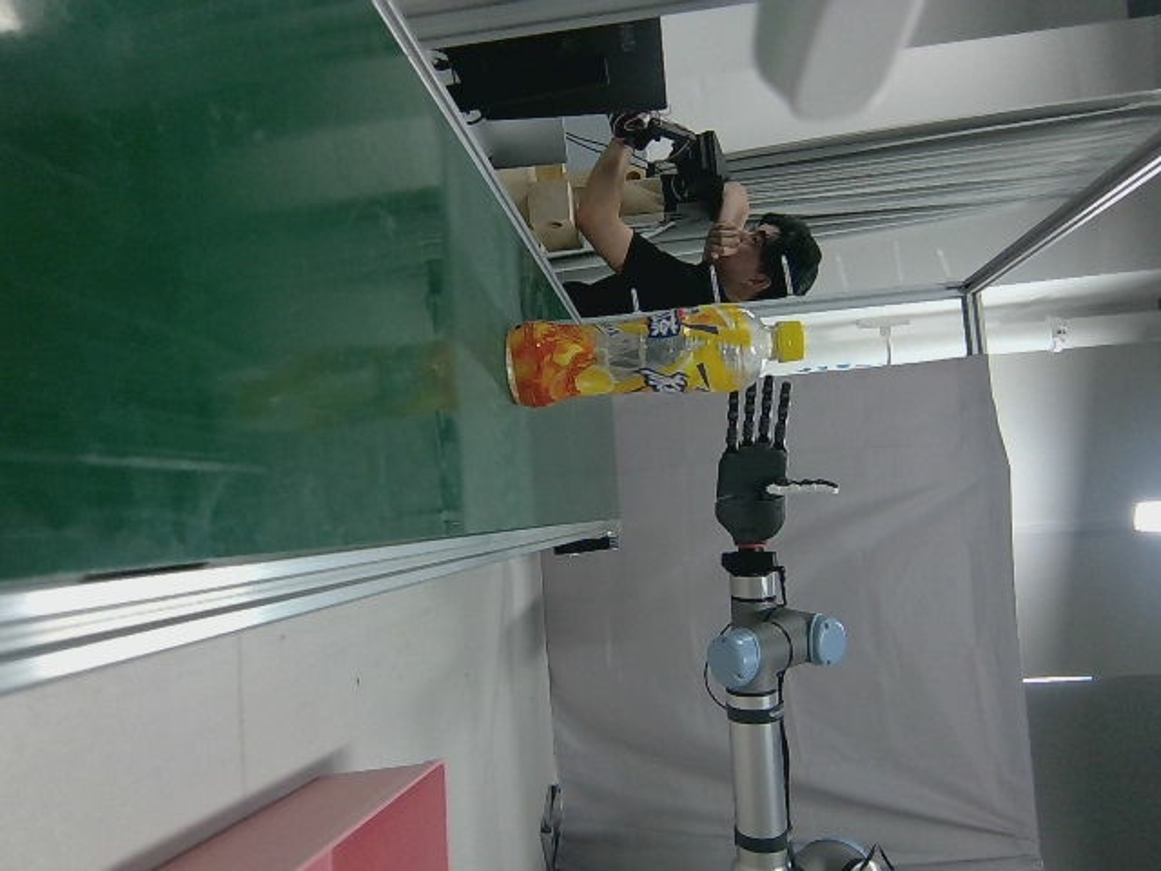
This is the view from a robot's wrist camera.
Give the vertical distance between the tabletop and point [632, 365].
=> It's 3.6 inches up.
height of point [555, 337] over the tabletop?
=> It's 1.4 inches up.
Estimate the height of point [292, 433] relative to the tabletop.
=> It's 0.0 inches up.
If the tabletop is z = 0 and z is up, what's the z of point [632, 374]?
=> Its height is 3.5 inches.
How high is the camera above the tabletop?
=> The camera is at 5.0 inches.
